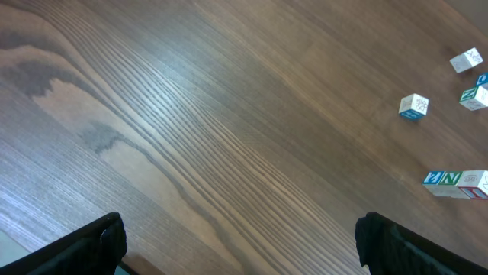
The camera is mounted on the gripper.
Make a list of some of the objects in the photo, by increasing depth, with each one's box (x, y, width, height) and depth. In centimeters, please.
- white letter block: [422, 171, 48, 28]; 39.4 cm
- white letter block: [399, 94, 30, 26]; 41.4 cm
- white letter block: [450, 48, 33, 25]; 45.4 cm

